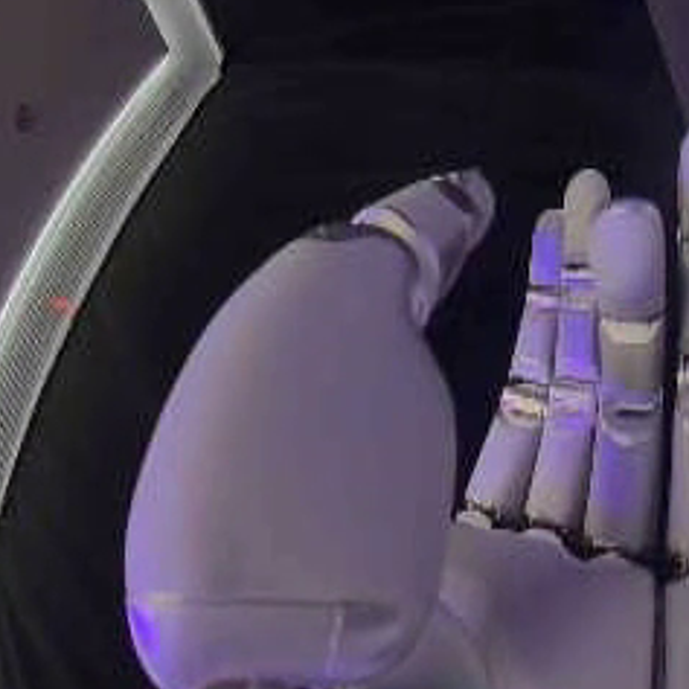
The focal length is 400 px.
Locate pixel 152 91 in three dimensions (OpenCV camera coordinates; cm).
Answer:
(-71.0, -67.6, 122.7)

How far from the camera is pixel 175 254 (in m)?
0.995

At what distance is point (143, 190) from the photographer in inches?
48.12

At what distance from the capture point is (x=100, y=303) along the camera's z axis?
1.086m

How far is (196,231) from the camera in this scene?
991mm

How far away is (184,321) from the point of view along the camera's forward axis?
88.9cm

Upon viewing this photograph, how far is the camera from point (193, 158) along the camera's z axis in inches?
45.50

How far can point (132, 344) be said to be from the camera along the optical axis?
0.948 meters

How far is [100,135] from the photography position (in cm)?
114.8

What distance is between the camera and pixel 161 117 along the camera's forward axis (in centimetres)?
124.6
